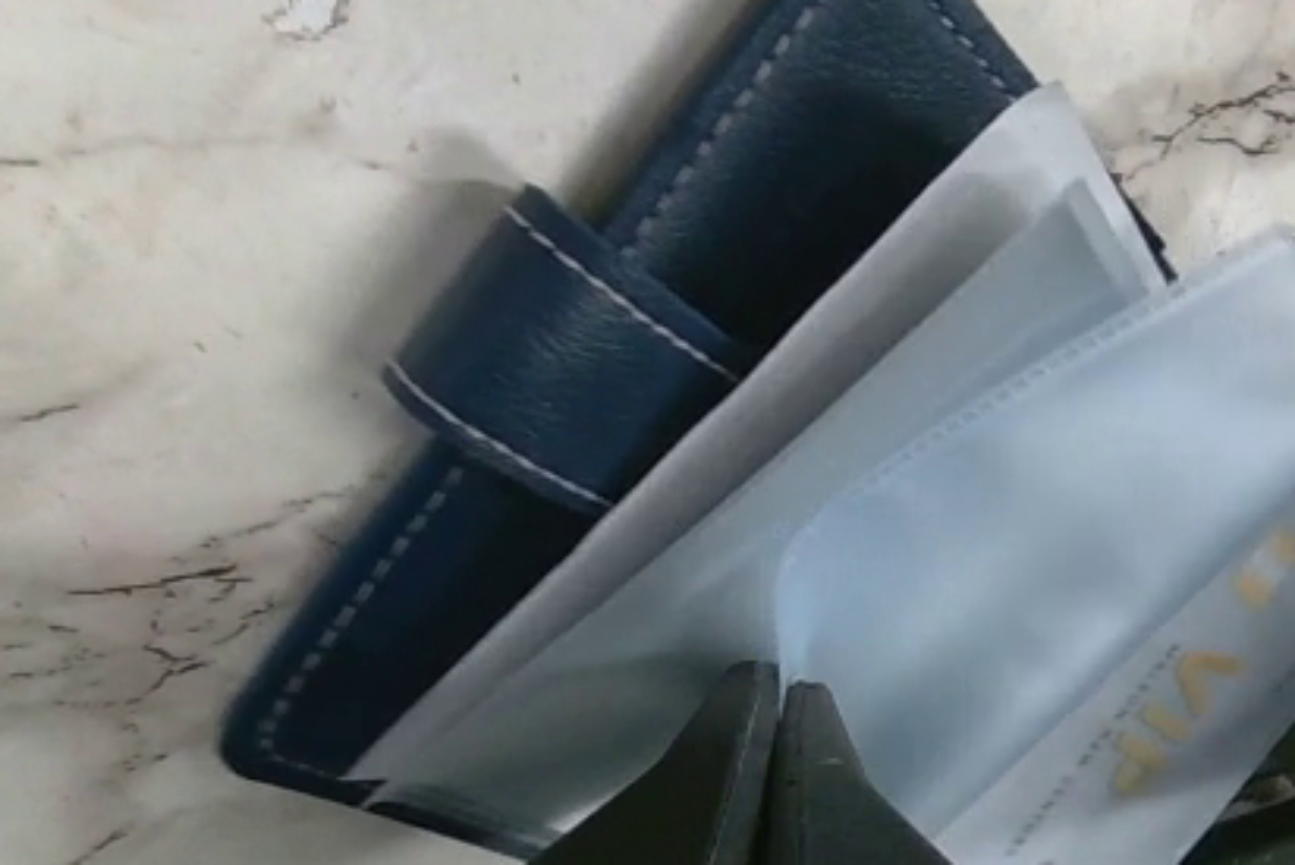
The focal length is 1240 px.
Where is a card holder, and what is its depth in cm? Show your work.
Pixel: (586, 334)
Opposite edges: (475, 253), (674, 440)
Size in the image = √((674 − 475)² + (440 − 253)²) = 273 px
True size ≈ 2.7 cm
Distance = focal length × true size / size in the image = 1240 × 2.7 / 273 = 12.3 cm
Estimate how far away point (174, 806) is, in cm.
12.4
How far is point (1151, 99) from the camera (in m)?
0.14
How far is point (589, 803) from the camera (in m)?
0.15
